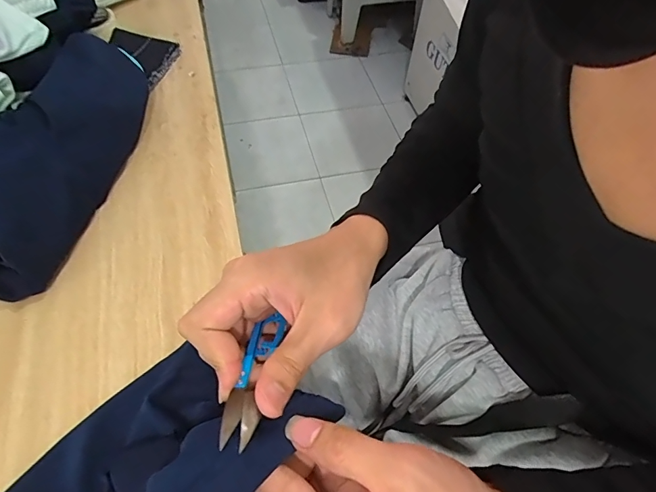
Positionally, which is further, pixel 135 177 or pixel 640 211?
pixel 135 177

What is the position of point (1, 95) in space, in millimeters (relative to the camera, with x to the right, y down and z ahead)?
(-476, -220, 617)

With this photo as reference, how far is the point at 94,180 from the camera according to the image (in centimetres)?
61.7

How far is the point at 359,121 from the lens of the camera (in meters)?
1.95

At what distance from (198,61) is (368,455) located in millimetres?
771

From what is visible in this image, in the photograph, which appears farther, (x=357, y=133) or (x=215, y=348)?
(x=357, y=133)

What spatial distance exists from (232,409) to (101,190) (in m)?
0.51

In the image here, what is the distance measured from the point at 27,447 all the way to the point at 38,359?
0.10m

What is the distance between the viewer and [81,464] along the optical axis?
0.40 metres

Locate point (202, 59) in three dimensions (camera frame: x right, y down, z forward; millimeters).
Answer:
(-235, -351, 793)

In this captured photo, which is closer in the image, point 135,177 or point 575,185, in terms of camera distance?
point 575,185

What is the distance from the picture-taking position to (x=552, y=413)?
13.43 inches

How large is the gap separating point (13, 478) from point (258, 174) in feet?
4.71

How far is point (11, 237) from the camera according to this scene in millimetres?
546

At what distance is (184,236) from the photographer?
0.57 m

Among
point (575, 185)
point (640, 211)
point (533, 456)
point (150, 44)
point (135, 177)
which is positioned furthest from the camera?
point (150, 44)

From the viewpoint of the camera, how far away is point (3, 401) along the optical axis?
0.45m

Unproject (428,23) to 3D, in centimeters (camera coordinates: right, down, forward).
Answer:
(38.5, -85.1, 161.9)

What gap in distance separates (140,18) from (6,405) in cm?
72.1

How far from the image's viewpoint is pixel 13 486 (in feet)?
1.29

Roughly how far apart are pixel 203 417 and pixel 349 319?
0.760 ft

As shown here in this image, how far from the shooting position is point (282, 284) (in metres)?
0.25

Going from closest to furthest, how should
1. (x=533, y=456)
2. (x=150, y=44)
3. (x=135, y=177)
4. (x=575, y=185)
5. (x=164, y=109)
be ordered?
(x=575, y=185), (x=533, y=456), (x=135, y=177), (x=164, y=109), (x=150, y=44)
